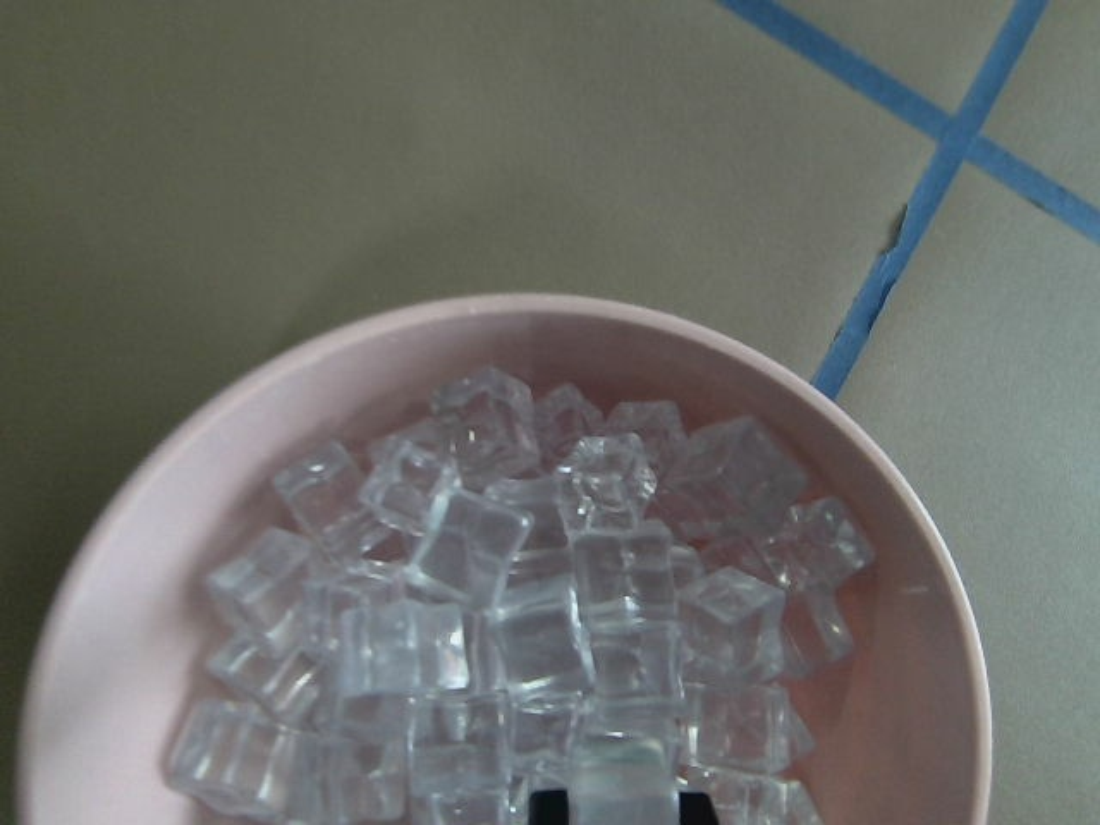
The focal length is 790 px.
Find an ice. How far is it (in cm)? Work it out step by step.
Location: (475, 533)
Opposite edges: (446, 599), (488, 499)
Size in the image = sqrt((488 - 446)**2 + (599 - 499)**2) = 108 px
Actual size ~ 2.6 cm
Depth = focal length * actual size / size in the image = 790 * 2.6 / 108 = 19.0 cm
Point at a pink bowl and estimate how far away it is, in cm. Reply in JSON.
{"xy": [899, 714], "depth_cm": 19.7}
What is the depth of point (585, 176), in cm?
25.7
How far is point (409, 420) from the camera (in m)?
0.21
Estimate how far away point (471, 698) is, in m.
0.20
